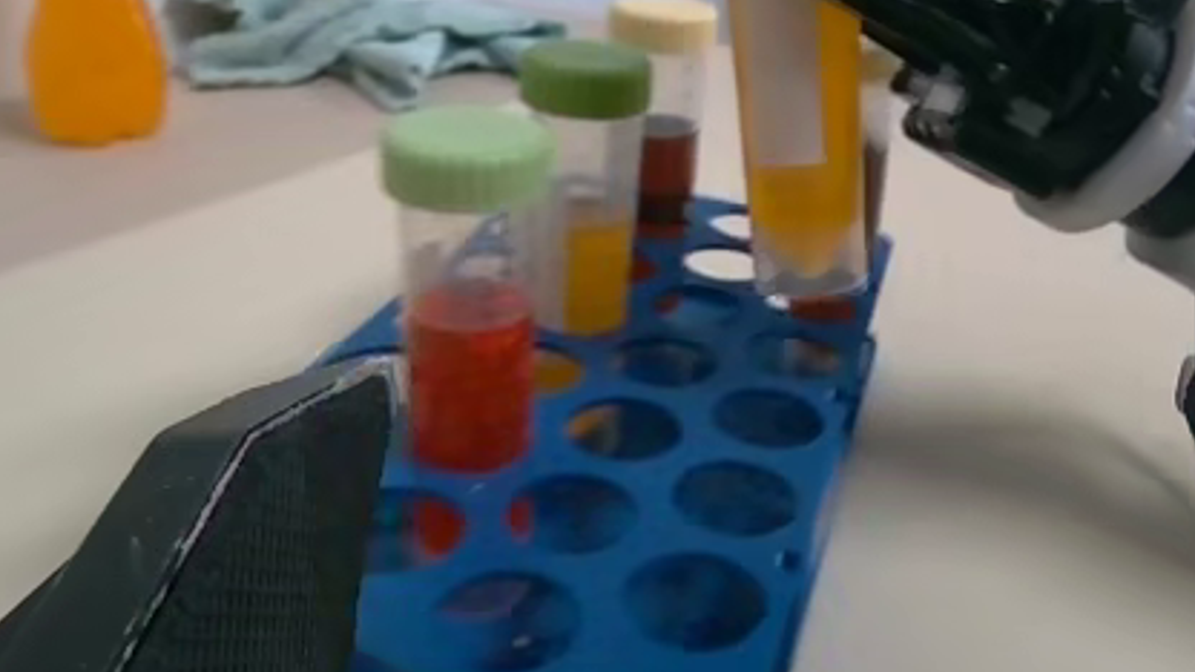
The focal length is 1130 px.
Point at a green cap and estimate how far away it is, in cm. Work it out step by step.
Position in the image: (463, 159)
Endpoints: (383, 159), (550, 159)
Size in the image = 550 − 383 = 167 px
Physical size ≈ 3.3 cm
Depth = focal length × physical size ÷ size in the image = 1130 × 3.3 ÷ 167 = 22.3 cm
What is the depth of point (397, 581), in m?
0.215
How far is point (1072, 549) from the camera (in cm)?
30.6
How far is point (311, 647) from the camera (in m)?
0.081
